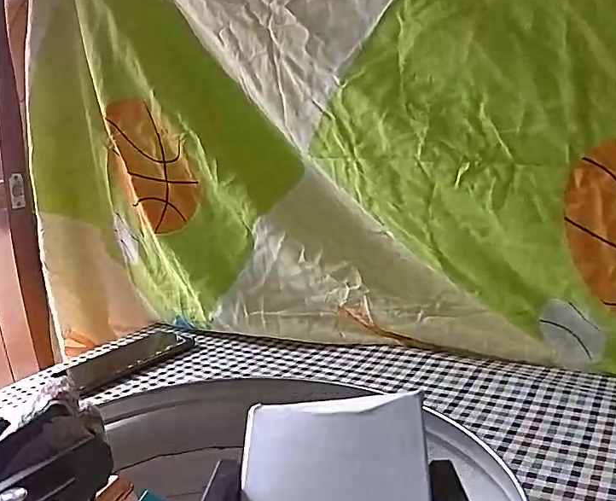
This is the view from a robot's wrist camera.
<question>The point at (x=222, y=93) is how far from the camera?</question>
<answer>0.532 m</answer>
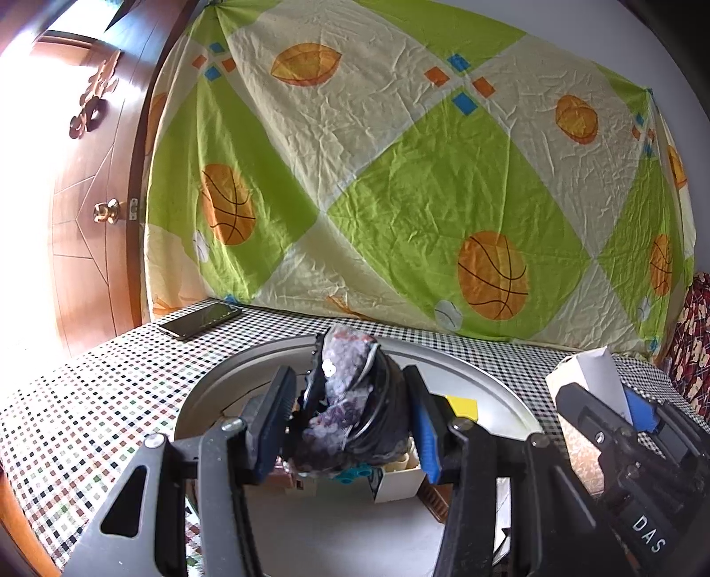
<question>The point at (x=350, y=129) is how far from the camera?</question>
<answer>0.392 m</answer>
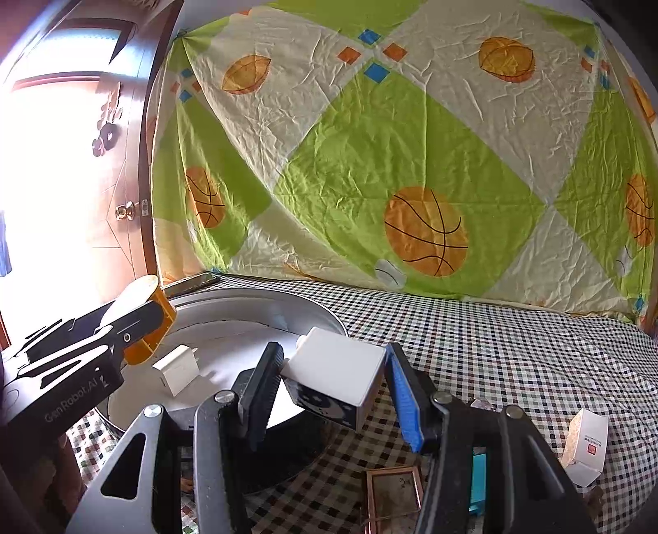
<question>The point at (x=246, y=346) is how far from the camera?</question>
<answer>0.305 m</answer>
